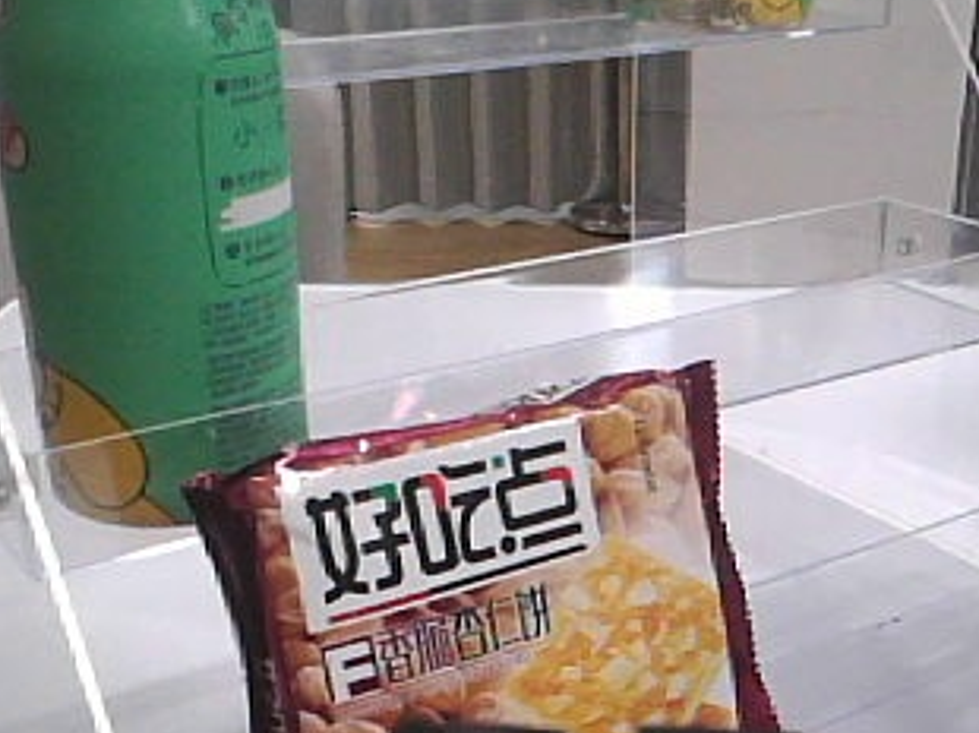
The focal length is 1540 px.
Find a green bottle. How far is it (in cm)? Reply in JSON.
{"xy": [134, 36], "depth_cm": 33.4}
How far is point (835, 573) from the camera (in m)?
0.58
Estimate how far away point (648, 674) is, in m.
0.40
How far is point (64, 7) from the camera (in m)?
0.33
